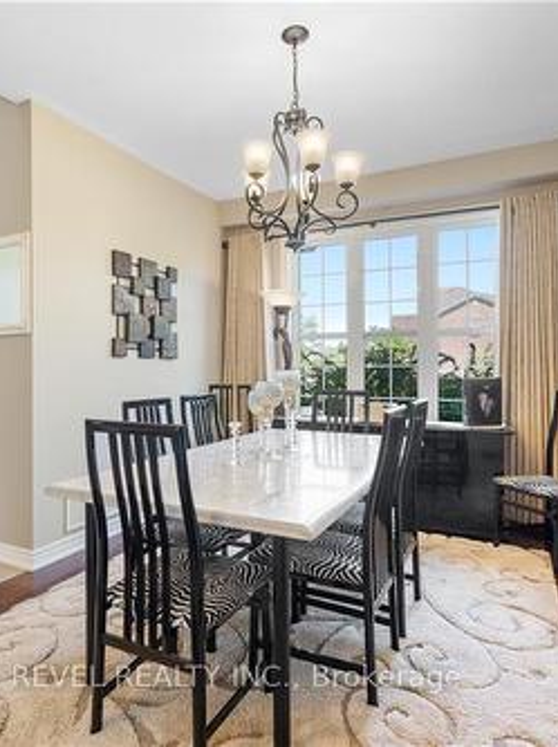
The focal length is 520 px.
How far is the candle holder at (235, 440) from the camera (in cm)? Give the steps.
Edge pixels: (235, 420), (235, 464)
Real span ~ 21.8 cm
Span in the image = 464 - 420 = 44 px
Distance = focal length * real span / span in the image = 520 * 21.8 / 44 = 257.6 cm
